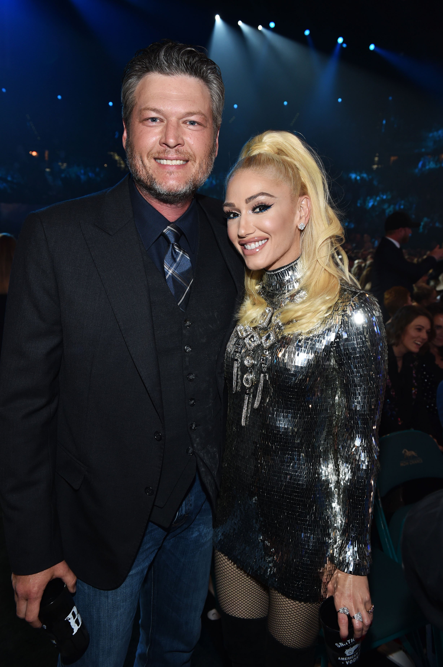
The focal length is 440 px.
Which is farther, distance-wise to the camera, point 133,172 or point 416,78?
point 416,78

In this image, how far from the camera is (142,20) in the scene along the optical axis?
4141mm

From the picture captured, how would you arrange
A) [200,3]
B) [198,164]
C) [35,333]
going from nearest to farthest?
[35,333] < [198,164] < [200,3]

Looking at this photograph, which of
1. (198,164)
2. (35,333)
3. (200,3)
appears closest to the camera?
(35,333)

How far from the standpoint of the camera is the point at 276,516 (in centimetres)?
144

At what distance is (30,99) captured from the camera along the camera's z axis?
4332mm

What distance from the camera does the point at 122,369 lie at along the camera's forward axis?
1333 mm

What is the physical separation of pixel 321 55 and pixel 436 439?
395 centimetres

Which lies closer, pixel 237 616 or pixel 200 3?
pixel 237 616

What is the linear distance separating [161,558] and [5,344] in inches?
38.7

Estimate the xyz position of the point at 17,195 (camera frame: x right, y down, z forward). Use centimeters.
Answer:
(-217, -147, 473)

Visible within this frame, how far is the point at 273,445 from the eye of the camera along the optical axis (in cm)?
142

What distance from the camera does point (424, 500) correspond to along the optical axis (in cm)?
90

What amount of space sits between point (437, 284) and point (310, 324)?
10.9 feet

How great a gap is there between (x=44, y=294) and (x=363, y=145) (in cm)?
446

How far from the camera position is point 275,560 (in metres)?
1.44

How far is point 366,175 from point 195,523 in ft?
14.1

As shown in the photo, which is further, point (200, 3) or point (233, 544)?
point (200, 3)

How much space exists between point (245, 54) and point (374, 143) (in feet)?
5.44

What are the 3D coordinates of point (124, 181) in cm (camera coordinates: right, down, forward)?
(-33, -51, 151)

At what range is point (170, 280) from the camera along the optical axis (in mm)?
1457

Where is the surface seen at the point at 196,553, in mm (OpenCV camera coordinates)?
(-91, 811, 1638)

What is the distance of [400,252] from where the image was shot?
14.0ft
